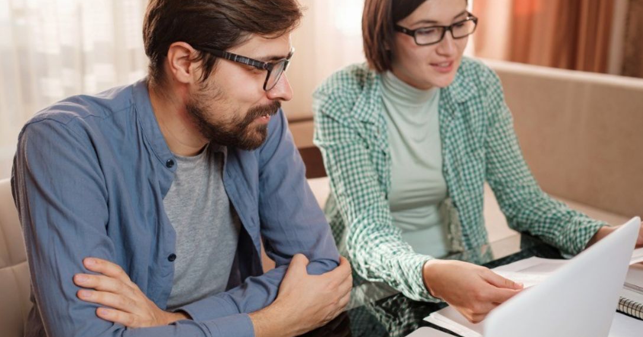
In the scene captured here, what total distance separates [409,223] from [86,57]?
1.56m

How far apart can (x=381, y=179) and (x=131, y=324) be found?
0.78 m

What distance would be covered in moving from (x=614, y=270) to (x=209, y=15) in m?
0.68

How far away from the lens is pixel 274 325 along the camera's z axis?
1.02 meters

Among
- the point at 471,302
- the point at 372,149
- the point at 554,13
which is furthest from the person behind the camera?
the point at 554,13

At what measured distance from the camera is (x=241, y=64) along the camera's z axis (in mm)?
1110

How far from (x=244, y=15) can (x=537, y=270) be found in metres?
0.66

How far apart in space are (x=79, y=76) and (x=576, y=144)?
1851 mm

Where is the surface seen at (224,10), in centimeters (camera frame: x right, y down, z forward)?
(-15, -24, 108)

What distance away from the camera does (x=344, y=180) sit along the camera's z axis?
1495mm

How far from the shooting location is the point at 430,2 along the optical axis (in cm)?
155

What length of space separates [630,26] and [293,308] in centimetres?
292

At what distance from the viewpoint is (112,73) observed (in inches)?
108

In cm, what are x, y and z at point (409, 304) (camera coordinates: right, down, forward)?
(14, 22, 113)

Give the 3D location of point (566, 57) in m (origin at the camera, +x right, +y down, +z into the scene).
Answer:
(1.23, -0.56, 3.57)

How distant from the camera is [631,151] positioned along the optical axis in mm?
2370

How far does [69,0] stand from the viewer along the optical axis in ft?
8.41

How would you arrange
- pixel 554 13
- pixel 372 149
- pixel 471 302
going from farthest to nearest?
pixel 554 13, pixel 372 149, pixel 471 302

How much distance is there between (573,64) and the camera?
11.8 ft

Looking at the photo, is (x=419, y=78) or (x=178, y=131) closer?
(x=178, y=131)

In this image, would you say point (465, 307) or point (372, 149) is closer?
point (465, 307)

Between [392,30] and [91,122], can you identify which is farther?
[392,30]

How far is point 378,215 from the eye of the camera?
1.44 metres
